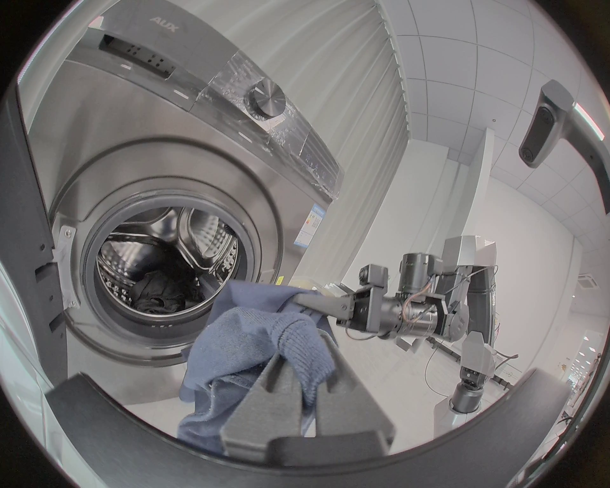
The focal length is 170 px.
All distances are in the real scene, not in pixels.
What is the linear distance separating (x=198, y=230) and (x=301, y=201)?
14.88 inches

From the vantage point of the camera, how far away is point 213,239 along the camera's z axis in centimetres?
56.0

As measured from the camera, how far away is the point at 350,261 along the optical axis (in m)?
2.40

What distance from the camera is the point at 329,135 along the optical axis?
1006 mm

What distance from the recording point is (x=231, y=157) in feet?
0.69

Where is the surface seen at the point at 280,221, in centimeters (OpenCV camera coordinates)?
(-5.1, -4.6, 34.1)

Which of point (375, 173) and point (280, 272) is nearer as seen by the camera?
point (280, 272)

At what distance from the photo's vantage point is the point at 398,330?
0.18m

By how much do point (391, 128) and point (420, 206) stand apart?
3.826ft

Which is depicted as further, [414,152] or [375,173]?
[414,152]

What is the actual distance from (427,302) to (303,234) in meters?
0.30

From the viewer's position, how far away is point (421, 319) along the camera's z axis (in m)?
0.19

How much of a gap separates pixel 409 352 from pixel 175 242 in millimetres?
2186

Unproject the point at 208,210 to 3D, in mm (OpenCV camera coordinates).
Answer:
(-143, -50, 224)

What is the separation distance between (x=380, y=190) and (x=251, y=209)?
87.83 inches

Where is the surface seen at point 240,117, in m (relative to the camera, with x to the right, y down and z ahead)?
(-0.088, -0.172, 0.184)

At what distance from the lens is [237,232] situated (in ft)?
0.91

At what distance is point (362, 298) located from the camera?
0.577 ft

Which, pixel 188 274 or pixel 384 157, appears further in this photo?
pixel 384 157

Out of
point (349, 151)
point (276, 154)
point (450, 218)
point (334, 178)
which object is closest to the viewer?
point (276, 154)

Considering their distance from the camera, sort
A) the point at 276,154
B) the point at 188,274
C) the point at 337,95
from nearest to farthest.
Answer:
1. the point at 276,154
2. the point at 188,274
3. the point at 337,95

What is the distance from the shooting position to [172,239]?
433 mm

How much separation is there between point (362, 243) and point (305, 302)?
240.2cm
